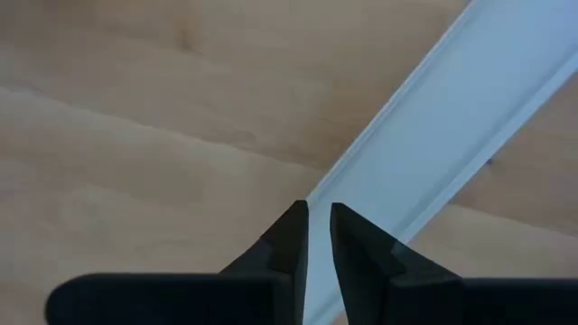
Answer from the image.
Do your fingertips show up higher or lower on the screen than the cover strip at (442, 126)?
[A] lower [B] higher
[A]
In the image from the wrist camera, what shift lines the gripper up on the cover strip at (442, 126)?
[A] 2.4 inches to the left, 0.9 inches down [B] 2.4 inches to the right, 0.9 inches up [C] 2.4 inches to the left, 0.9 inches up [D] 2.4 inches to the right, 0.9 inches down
[B]
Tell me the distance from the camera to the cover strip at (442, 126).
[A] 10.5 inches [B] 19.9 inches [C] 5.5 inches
[C]
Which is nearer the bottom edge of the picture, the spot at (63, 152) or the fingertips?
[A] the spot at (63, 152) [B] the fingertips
[B]
